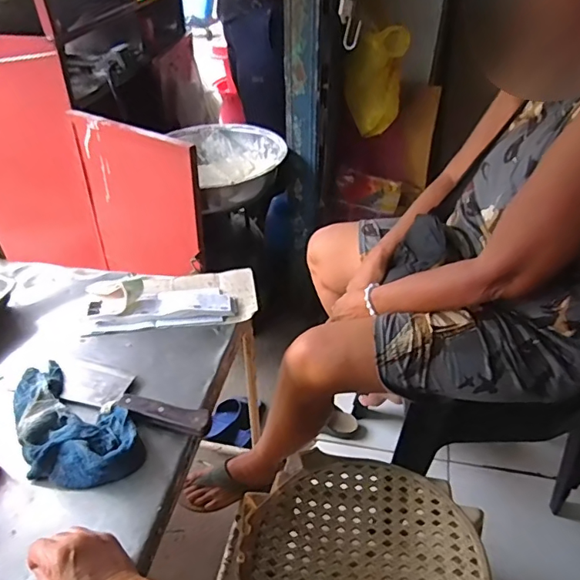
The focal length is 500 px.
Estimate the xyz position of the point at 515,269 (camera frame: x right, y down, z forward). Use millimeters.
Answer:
(323, -23, 741)

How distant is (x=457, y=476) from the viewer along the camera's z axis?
1325 millimetres

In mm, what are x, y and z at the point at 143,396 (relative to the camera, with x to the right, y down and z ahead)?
(-211, 156, 688)

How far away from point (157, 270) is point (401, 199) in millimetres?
946

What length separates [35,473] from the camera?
1.895 feet

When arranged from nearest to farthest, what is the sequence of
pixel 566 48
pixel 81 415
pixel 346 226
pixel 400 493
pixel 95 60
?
1. pixel 81 415
2. pixel 566 48
3. pixel 400 493
4. pixel 346 226
5. pixel 95 60

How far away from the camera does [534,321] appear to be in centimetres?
80.9

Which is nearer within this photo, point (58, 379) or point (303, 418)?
point (58, 379)

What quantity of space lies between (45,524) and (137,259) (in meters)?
1.153

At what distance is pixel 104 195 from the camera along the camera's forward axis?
5.050ft

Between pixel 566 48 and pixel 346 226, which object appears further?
pixel 346 226

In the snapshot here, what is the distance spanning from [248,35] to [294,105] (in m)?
0.526

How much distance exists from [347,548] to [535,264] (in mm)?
529

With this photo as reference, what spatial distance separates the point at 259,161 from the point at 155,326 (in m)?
1.003

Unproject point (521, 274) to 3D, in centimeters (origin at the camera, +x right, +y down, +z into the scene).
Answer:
(33.6, -1.6, 75.0)

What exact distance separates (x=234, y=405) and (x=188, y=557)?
0.462 meters

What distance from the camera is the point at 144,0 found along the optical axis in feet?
6.215

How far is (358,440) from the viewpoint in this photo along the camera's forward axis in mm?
1416

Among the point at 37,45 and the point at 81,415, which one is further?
the point at 37,45

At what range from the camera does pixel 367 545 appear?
778 mm

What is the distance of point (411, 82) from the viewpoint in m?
1.721

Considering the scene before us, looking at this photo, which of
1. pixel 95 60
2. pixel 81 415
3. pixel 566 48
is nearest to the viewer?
pixel 81 415

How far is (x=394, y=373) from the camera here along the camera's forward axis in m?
0.814
